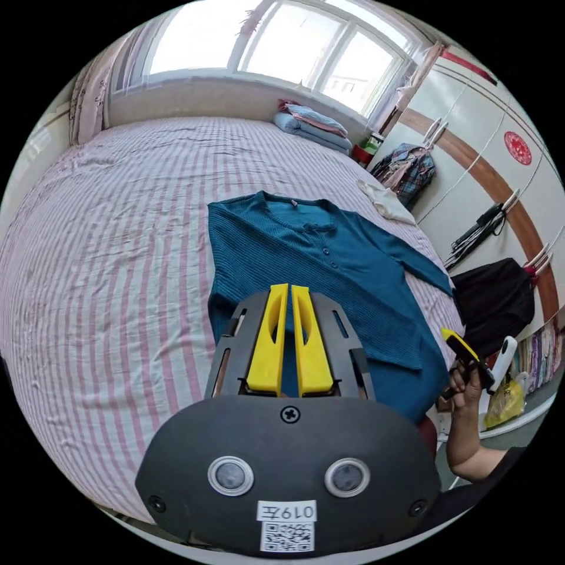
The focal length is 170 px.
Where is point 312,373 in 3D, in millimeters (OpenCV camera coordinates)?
(12, 38, 67)

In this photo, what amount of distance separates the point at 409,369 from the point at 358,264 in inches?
14.75

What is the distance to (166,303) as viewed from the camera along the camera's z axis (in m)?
0.287

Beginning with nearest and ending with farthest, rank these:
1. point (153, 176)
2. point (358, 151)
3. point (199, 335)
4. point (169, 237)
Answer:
1. point (199, 335)
2. point (169, 237)
3. point (153, 176)
4. point (358, 151)

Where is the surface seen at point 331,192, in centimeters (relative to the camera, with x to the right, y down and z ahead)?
(23.2, -47.0, 73.2)

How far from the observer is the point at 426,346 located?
43.2cm

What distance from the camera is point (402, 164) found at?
1.333 metres

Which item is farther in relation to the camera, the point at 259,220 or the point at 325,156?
the point at 325,156

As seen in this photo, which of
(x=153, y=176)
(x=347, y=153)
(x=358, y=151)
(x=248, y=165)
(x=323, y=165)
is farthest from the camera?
(x=358, y=151)

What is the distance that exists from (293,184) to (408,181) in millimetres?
1757

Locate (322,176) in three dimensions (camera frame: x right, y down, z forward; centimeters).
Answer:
(21.5, -63.2, 81.0)

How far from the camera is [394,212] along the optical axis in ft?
2.849

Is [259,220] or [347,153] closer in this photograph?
[259,220]

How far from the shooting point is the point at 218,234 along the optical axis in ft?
1.271

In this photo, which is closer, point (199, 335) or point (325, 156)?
point (199, 335)

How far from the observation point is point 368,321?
0.411 m

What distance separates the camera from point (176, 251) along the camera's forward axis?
35.1cm

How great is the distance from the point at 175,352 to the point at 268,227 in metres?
0.393

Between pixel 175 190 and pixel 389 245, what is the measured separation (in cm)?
89.2

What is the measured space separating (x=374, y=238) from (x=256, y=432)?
0.743 m

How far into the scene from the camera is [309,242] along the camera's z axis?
0.479m

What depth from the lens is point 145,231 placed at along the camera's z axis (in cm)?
34.0

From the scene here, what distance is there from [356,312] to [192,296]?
398mm
